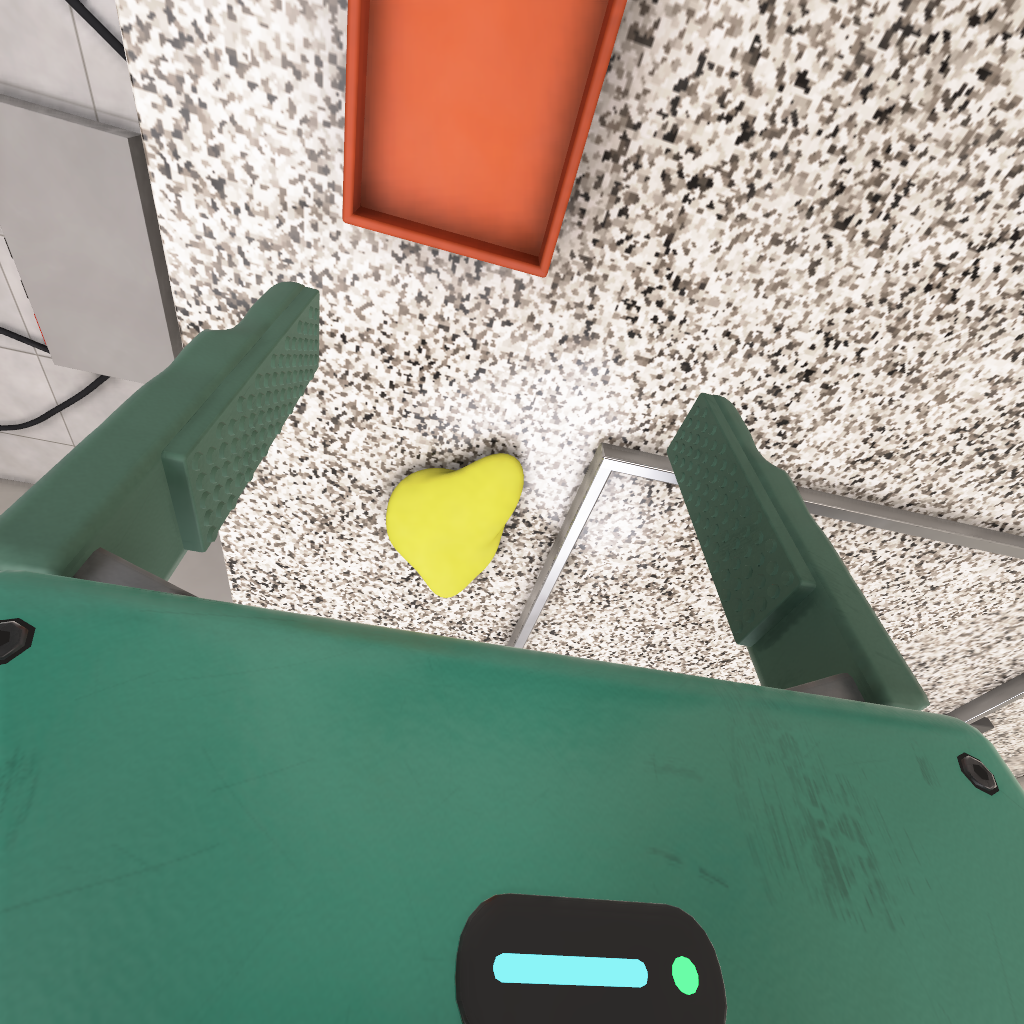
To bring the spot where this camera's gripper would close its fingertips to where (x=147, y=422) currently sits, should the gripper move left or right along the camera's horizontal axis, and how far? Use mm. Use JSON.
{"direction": "left", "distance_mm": 55}

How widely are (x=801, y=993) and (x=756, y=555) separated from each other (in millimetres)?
79

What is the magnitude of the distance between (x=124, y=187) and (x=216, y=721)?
1408mm

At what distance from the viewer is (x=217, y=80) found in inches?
9.33

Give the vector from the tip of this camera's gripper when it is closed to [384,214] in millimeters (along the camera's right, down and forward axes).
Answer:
(-62, -107, 103)

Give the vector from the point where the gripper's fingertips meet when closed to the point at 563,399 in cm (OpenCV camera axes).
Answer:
(3.6, -4.1, 21.0)

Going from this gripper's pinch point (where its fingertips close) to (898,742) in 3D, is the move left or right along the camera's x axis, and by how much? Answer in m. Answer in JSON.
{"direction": "right", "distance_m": 0.042}

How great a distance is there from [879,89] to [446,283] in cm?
23.0

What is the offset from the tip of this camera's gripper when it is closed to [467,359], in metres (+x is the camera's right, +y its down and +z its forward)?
(-0.030, -0.063, 0.190)

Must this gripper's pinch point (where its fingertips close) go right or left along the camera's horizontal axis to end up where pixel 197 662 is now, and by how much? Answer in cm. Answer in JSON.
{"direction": "left", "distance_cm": 2.6}

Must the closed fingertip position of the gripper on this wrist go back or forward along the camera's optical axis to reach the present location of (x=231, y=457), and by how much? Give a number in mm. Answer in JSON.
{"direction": "back", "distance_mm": 50}

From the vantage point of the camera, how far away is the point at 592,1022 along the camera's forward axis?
0.105 ft

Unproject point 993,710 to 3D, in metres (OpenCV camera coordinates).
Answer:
(0.599, 0.247, 0.627)

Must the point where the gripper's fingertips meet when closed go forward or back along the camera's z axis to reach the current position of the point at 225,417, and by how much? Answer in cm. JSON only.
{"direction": "back", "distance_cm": 5.6}

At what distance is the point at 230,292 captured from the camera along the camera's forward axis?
0.303m

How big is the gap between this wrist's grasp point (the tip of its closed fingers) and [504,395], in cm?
21.3

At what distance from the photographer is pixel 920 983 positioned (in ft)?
0.128

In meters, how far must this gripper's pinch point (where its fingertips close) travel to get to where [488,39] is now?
0.168

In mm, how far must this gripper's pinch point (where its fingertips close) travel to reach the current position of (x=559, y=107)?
161

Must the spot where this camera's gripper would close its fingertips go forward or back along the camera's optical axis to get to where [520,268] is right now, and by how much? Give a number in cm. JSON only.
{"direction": "forward", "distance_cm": 10.6}
